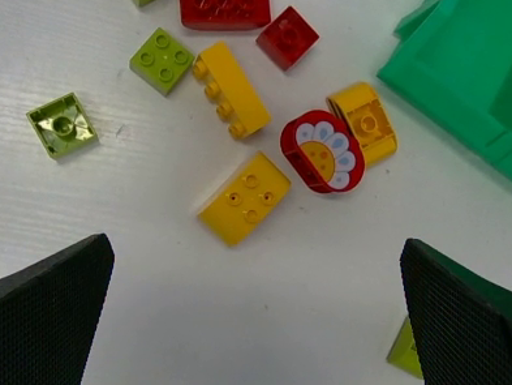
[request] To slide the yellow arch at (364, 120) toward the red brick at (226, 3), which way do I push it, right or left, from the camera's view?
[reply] left
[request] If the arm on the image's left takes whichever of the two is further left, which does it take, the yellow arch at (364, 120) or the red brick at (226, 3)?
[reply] the red brick
